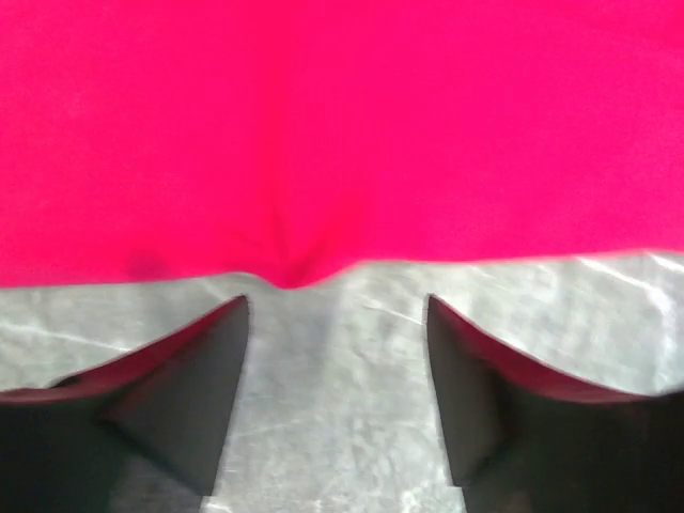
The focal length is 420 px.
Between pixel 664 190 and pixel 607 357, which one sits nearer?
pixel 664 190

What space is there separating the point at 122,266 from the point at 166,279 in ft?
0.056

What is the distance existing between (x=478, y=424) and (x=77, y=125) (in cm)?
15.2

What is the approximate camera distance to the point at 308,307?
0.669 ft

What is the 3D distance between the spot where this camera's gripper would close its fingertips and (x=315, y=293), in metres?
0.054

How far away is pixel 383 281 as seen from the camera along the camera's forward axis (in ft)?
0.701

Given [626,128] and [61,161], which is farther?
[626,128]

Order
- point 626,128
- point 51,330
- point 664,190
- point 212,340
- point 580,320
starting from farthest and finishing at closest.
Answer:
1. point 580,320
2. point 664,190
3. point 626,128
4. point 51,330
5. point 212,340

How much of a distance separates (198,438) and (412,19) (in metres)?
0.163

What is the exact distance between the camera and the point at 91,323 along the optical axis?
17.0 centimetres

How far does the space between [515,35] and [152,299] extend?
0.633 feet

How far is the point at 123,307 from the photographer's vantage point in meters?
0.172

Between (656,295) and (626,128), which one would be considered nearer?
(626,128)

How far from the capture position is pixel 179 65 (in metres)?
0.143

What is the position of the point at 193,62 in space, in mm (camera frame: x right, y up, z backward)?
(-54, 66, -144)

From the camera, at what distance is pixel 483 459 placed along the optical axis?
8.2cm

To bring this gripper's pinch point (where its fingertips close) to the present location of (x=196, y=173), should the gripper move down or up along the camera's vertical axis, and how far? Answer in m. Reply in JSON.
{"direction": "up", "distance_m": 0.049}

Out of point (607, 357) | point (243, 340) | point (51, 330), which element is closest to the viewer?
point (243, 340)

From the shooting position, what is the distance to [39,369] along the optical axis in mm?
170

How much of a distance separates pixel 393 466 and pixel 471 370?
0.731 ft

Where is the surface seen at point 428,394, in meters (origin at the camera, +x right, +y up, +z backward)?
(0.049, -0.088, -0.262)

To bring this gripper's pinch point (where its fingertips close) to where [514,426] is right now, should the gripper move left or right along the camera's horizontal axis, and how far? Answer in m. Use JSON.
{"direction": "right", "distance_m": 0.032}

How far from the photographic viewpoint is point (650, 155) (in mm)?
231

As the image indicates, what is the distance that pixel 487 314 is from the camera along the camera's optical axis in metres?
0.251

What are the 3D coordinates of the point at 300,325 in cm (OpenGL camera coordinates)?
(-2.4, -3.5, -20.7)

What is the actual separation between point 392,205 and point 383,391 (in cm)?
11.5

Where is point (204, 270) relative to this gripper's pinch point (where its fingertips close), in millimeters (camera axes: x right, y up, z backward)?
(-56, 11, -29)
